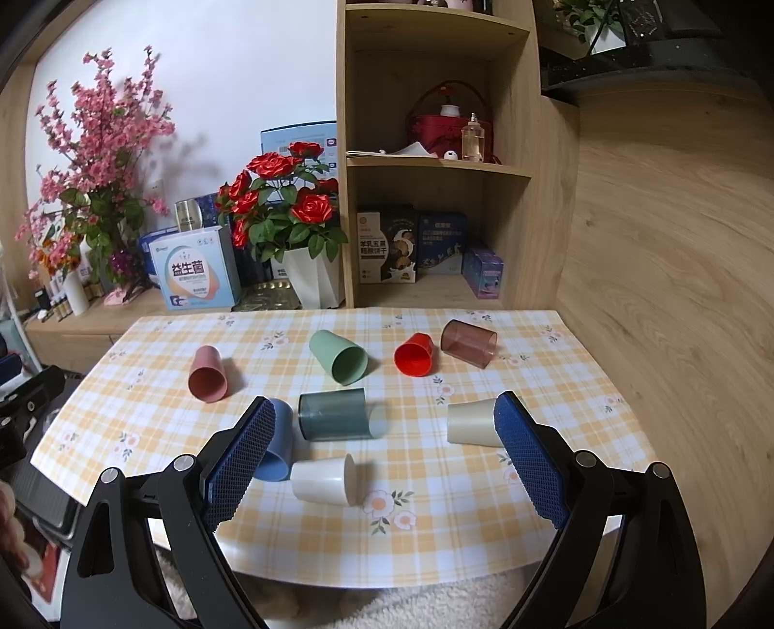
Tell me the width of the green cup @ x=353, y=361 in the real world. In centimetres, please.
=> 6.2 centimeters
Give me the longest visible dimension of the green cup @ x=353, y=361. In centimetres, please.
=> 11.6 centimeters
How far away does the rose pot @ x=318, y=280 sit from the point where this was shot, in centimetres?
=> 70.0 centimeters
